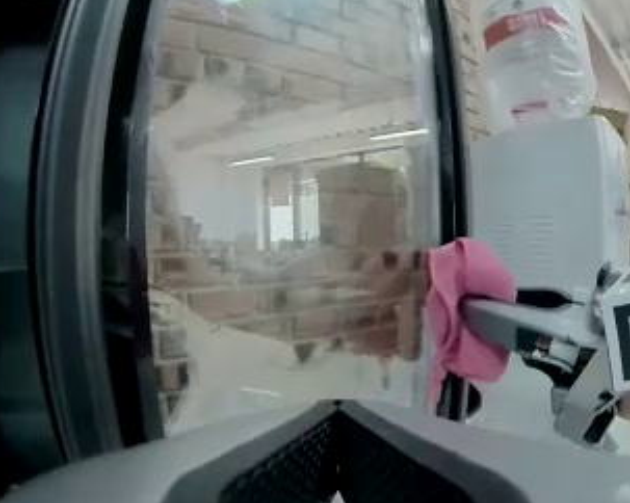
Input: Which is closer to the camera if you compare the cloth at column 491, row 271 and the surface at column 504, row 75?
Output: the cloth at column 491, row 271
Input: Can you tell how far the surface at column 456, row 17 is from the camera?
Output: 83.6 centimeters.
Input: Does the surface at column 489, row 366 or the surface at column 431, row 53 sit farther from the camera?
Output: The farther one is the surface at column 431, row 53.
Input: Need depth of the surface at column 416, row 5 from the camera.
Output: The depth is 31.6 centimeters.
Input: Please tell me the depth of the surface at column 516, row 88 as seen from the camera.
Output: Somewhere near 54.1 centimeters.
